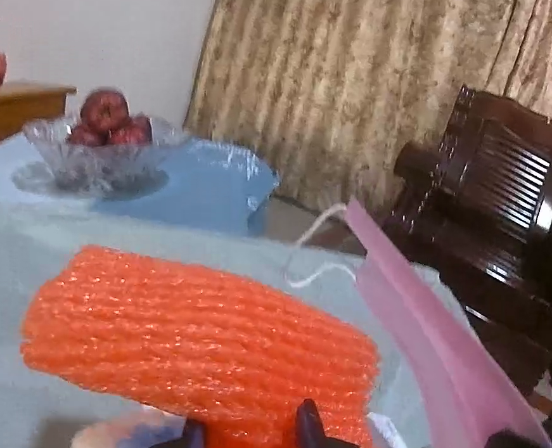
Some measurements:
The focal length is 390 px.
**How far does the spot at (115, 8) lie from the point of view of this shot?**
1612 mm

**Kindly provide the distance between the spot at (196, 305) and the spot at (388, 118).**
2045 mm

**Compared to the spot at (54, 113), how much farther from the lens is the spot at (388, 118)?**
810 mm

